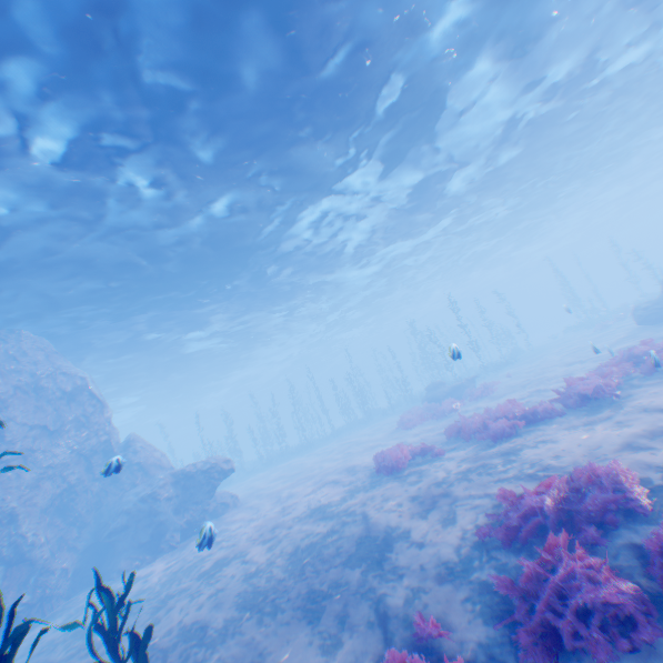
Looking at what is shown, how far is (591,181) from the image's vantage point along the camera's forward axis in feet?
113

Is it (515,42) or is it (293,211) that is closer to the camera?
(515,42)

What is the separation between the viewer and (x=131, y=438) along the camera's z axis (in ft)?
66.6

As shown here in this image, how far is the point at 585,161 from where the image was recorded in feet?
93.9

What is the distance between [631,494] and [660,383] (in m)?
6.51

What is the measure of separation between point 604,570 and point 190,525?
16469 millimetres

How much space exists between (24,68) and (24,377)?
48.3 ft

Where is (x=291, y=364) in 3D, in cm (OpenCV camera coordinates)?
(-762, 618, 6717)

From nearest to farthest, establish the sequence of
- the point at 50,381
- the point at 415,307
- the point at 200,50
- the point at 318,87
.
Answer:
1. the point at 200,50
2. the point at 318,87
3. the point at 50,381
4. the point at 415,307

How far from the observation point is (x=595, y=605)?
4.43 m

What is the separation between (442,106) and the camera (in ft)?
49.8

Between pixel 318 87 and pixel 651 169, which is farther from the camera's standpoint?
pixel 651 169

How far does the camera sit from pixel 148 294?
20.2m

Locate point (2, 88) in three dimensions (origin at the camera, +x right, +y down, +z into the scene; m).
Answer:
(-7.82, -5.79, 8.16)

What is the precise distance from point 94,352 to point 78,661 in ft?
68.5

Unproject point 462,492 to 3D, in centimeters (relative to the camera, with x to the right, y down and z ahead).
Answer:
(306, 376, 848)

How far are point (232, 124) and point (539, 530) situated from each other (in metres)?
13.6

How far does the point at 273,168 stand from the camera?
14.6 m

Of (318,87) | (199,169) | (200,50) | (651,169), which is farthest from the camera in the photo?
(651,169)

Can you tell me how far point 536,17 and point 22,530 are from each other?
87.8 ft

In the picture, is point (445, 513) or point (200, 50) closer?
point (445, 513)

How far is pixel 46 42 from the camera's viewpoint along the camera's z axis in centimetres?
770

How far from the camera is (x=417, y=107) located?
1460 cm
